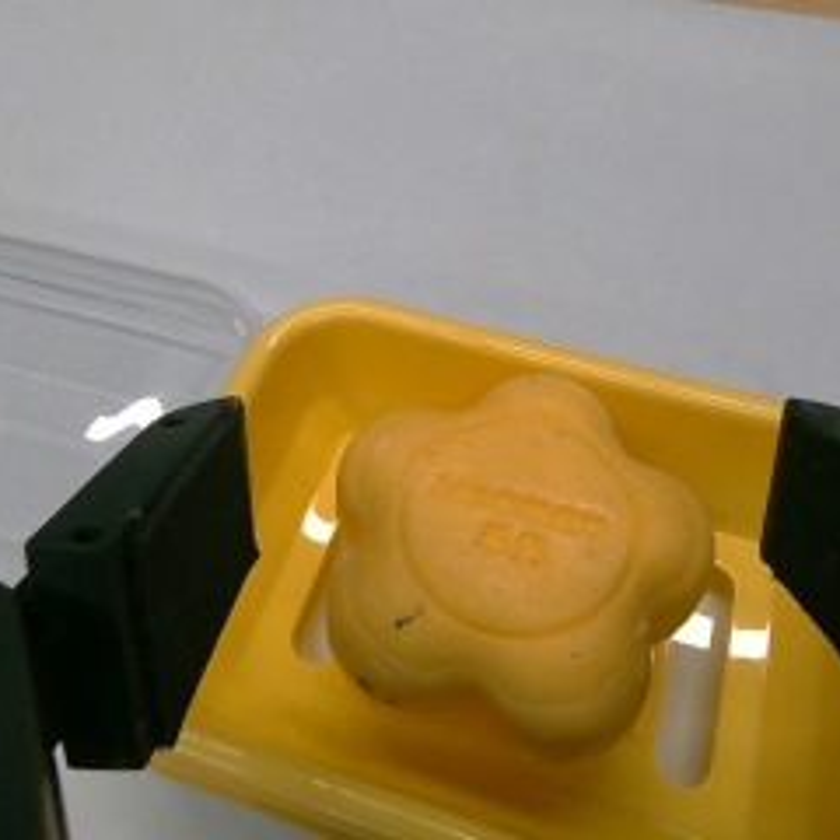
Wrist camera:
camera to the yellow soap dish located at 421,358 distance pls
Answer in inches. ~6.1 inches
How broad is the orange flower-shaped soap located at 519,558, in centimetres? ~6.0 centimetres
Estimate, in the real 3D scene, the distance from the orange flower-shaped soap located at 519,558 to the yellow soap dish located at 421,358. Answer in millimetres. ~54 millimetres
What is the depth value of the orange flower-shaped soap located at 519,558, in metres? ~0.115 metres
